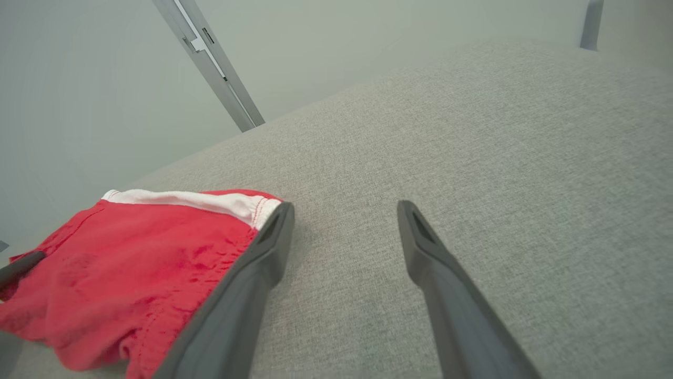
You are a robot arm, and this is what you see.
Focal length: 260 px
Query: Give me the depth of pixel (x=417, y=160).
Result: Maybe 8 inches.
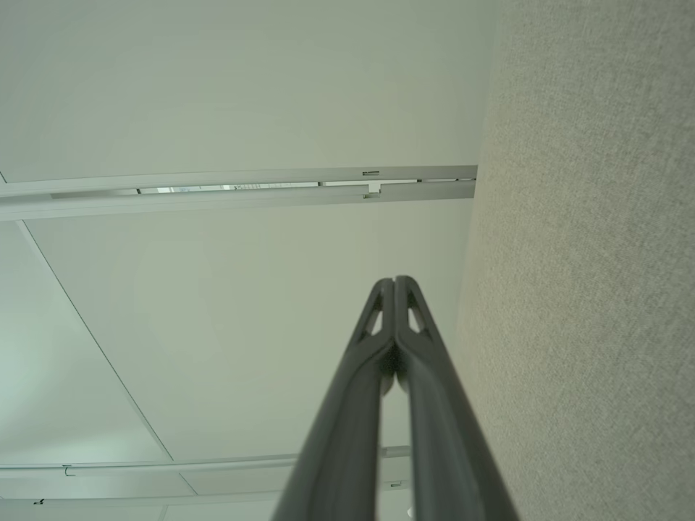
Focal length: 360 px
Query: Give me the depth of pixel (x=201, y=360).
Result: Maybe 41 inches.
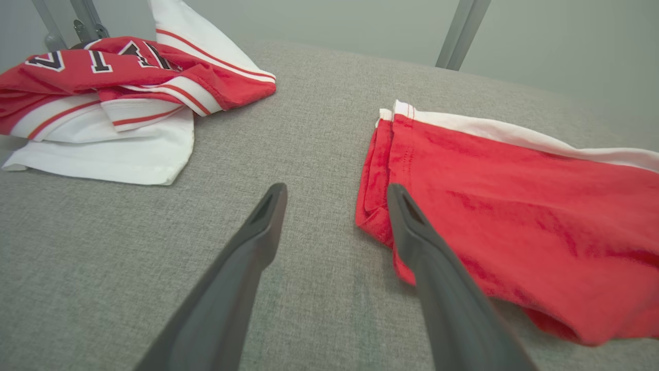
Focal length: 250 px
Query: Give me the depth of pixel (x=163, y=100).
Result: Maybe 7 inches.
